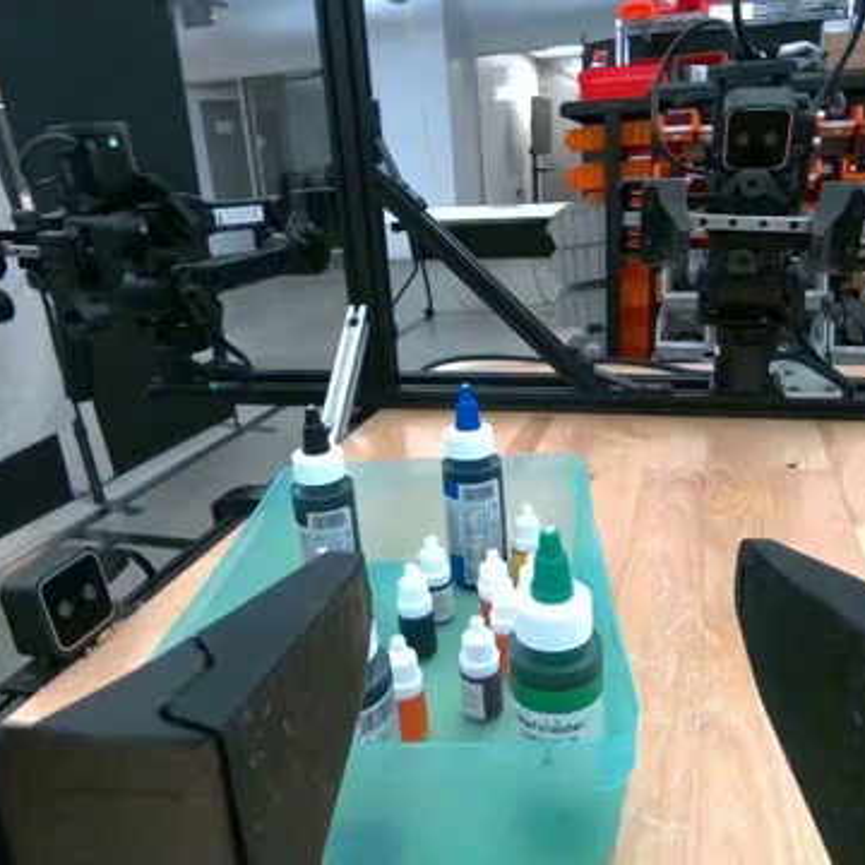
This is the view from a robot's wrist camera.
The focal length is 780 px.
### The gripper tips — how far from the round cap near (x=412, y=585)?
I estimate 11.5 inches.

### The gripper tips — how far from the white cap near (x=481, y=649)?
I estimate 10.1 inches.

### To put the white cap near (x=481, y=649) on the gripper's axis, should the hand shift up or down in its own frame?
The gripper should go down.

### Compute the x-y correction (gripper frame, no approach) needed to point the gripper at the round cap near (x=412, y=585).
Move 1.8 inches left and 6.0 inches down.

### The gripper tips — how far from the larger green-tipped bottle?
I estimate 6.4 inches.

